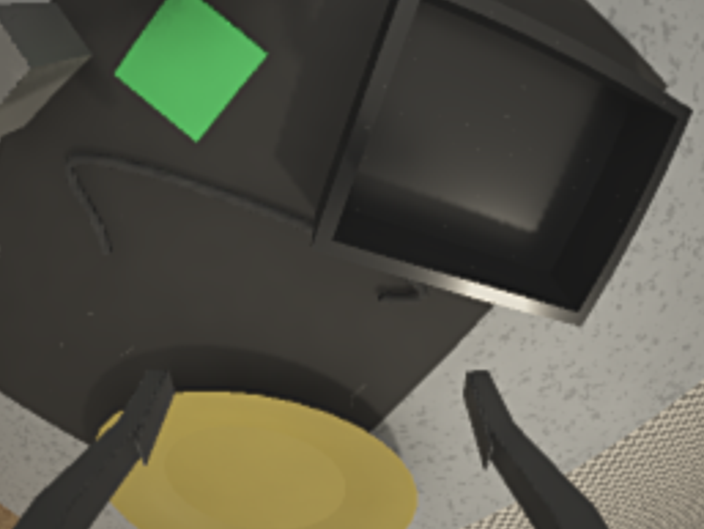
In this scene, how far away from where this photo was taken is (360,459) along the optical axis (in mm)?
311

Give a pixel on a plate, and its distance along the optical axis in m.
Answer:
[267, 486], 0.339 m

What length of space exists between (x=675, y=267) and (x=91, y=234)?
35.0 cm

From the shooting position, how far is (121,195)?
23.2 cm

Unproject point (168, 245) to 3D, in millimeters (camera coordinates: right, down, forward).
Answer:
(-98, -9, 246)

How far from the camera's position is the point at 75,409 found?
1.013ft

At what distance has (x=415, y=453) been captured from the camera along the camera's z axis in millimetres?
329

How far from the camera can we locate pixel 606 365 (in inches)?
11.70

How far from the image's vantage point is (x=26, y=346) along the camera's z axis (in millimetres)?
281

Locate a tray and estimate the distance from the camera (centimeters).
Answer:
(494,154), 22.3 centimeters

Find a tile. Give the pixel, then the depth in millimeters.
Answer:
(190, 61), 197 millimeters

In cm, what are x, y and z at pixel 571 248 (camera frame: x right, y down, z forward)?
(11.7, -0.7, 24.1)

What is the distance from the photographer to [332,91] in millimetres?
211

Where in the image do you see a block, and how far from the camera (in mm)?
[4, 69], 147 mm

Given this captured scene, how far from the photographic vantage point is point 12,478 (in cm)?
36.4
